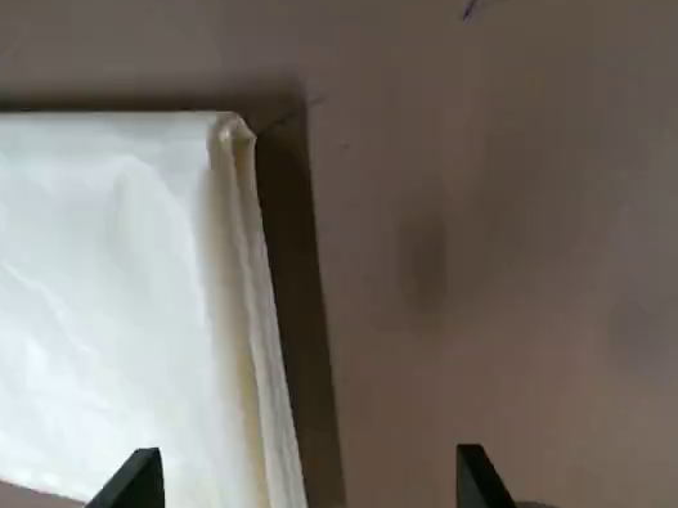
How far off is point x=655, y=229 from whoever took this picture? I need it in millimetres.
Approx. 152 millimetres
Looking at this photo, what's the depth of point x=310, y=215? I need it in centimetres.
Approx. 18.6 centimetres
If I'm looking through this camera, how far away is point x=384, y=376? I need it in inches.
Approx. 8.2 inches
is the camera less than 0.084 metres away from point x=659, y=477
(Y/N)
N
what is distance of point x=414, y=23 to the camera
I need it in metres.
Approx. 0.148 metres
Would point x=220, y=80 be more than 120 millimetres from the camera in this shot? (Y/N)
Y
